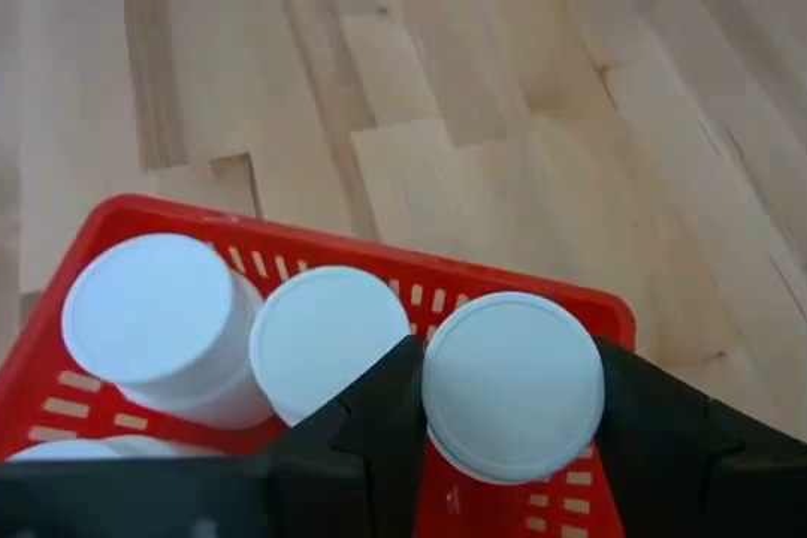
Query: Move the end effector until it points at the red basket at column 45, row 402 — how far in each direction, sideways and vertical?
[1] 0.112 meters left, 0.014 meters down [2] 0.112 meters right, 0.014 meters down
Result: [1] 0.112 meters left, 0.014 meters down
